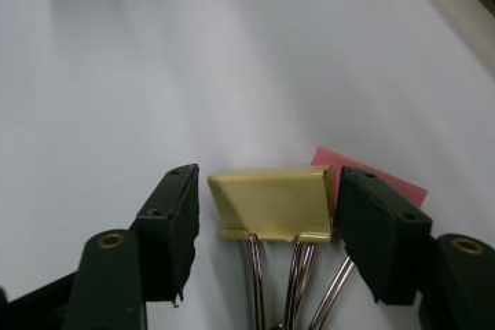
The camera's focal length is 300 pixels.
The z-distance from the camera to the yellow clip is 8.7cm.
